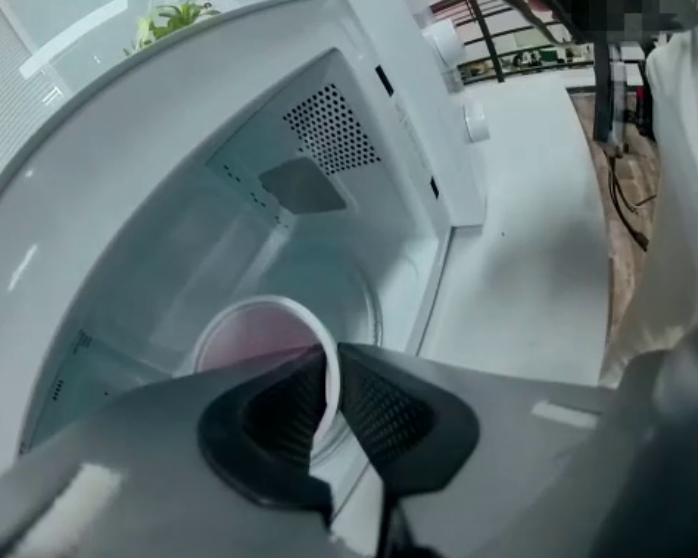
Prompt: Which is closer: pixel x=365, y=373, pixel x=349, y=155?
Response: Pixel x=365, y=373.

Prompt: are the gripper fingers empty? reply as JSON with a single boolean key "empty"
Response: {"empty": false}

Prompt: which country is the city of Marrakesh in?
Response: Marrakesh is in Morocco.

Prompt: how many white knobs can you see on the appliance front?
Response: Two white knobs are visible.

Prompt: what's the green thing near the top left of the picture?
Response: It's a leafy plant.

